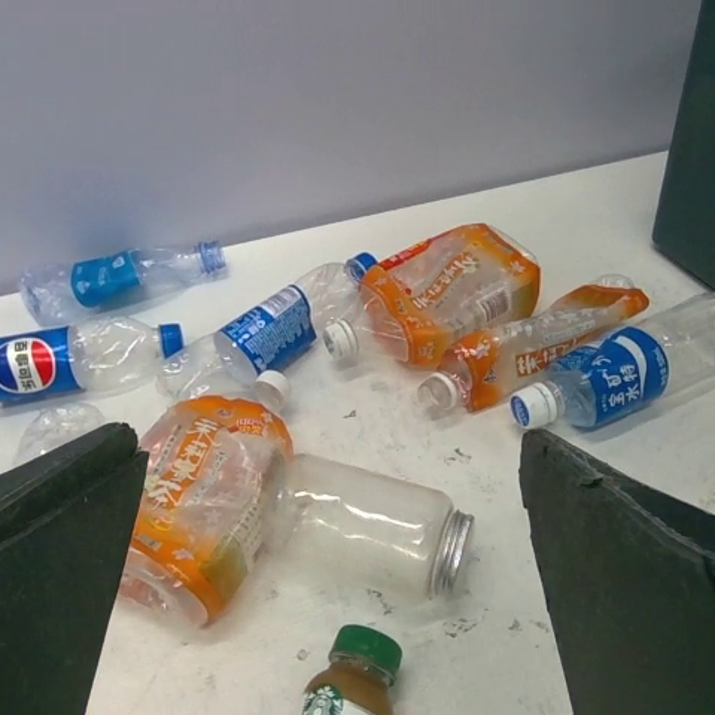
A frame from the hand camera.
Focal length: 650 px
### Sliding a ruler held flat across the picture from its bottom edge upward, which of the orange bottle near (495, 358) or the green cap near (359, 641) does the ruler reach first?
The green cap

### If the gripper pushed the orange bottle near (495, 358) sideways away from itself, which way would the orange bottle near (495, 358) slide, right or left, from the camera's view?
Right

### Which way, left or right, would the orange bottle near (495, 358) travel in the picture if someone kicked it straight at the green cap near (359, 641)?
Left

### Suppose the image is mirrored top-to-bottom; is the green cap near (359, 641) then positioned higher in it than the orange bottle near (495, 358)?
Yes

